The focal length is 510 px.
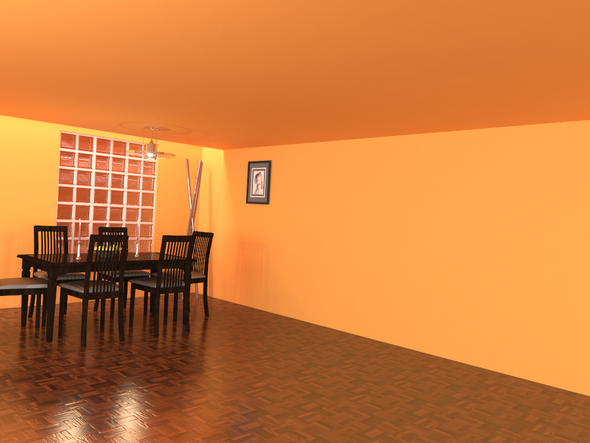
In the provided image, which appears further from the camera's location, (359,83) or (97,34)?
(359,83)

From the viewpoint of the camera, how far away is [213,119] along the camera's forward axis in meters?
3.94

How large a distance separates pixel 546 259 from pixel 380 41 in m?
2.13

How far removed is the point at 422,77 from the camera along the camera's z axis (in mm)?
2451

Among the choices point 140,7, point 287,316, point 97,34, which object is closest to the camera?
point 140,7

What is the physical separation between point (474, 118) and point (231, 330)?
2570 millimetres

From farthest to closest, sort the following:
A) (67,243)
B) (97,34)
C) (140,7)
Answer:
(67,243)
(97,34)
(140,7)

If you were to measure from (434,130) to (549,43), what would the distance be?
6.40ft

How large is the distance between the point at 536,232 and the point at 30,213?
4382 millimetres

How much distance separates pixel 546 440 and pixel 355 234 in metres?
2.34

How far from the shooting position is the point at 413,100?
2946mm

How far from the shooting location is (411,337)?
160 inches

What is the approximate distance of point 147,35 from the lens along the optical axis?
2.07 m

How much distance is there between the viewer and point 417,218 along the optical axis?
4.06 m

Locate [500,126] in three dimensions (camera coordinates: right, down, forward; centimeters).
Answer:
(144, -66, 358)

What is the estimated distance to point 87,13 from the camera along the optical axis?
1866mm

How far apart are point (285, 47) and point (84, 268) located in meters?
2.56

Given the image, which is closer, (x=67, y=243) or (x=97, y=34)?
(x=97, y=34)

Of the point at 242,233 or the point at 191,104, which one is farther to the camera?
the point at 242,233

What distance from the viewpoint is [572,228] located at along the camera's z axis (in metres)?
3.26

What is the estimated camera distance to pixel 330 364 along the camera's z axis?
3.52 metres

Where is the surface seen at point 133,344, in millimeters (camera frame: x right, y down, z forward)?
(-1190, 905, 3777)

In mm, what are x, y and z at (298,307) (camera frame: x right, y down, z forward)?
(36, 832, 4970)
